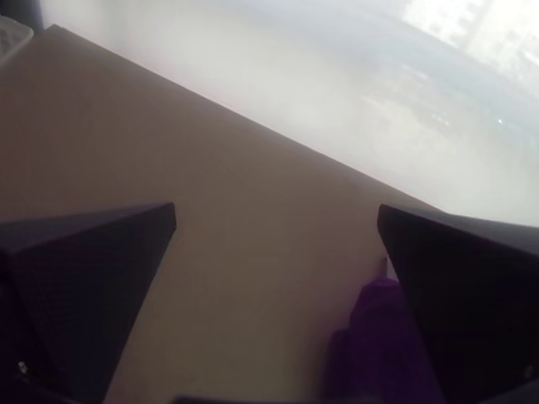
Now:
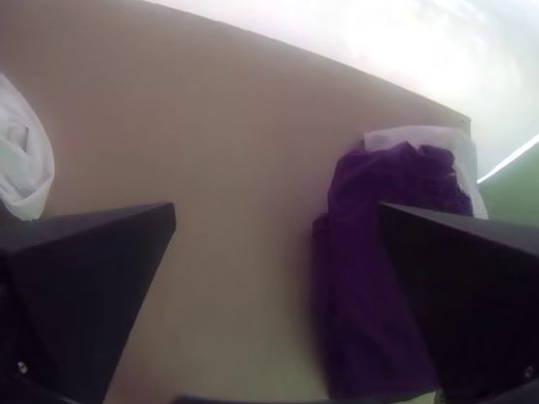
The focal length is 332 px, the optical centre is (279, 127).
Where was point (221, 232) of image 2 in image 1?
[249, 336]
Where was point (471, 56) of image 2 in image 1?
[492, 169]
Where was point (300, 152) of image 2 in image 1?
[326, 267]
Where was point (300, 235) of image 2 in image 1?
[319, 342]
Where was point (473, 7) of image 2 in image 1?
[500, 126]
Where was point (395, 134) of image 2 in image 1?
hidden
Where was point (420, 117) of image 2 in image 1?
hidden
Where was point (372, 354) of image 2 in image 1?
out of view
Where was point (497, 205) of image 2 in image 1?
hidden
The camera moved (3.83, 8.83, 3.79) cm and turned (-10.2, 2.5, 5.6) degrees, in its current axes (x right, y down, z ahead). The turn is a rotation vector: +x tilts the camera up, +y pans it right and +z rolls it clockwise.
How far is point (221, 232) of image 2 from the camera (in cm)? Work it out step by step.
Same point in image 1: (249, 336)
Lens distortion: too large to triangulate
Depth ≈ 40.8 cm
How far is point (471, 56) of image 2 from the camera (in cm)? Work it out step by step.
Same point in image 1: (492, 169)
Lens distortion: too large to triangulate
Depth ≈ 61.6 cm
